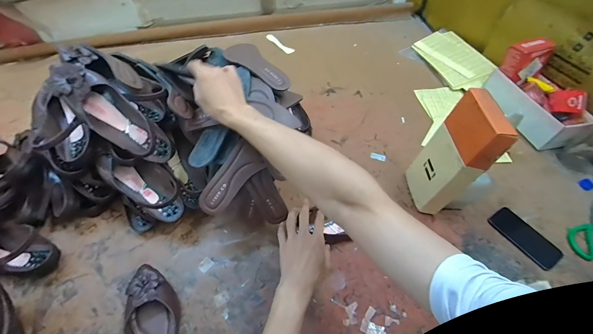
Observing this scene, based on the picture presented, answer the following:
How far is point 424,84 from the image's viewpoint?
1083mm

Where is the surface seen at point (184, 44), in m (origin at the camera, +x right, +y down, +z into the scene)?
(-0.450, -0.488, 1.101)

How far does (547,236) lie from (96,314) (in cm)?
100.3

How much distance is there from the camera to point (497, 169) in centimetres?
78.2

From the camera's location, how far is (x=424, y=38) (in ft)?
3.89

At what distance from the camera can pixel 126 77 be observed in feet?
1.82

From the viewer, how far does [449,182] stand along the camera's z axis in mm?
579

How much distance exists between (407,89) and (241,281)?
957 mm

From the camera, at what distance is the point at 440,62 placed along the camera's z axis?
109.5cm

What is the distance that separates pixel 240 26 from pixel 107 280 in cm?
107.0

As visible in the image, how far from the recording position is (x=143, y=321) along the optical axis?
1.653 ft

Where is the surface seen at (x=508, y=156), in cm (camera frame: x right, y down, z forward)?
(64.3, -3.3, 83.3)

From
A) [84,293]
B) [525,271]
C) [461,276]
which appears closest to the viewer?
[461,276]

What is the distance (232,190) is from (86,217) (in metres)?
0.38

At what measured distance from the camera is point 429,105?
955 mm

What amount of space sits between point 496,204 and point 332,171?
0.59 m

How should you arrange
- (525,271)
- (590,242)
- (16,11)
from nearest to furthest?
(525,271), (590,242), (16,11)

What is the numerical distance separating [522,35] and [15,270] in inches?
61.71

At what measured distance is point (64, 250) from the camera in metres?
0.59

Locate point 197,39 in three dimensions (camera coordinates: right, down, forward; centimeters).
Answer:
(-39.9, -51.3, 111.1)

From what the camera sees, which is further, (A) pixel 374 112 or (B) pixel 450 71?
(B) pixel 450 71

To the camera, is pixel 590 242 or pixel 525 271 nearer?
pixel 525 271

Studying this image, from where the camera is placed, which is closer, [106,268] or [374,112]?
[106,268]
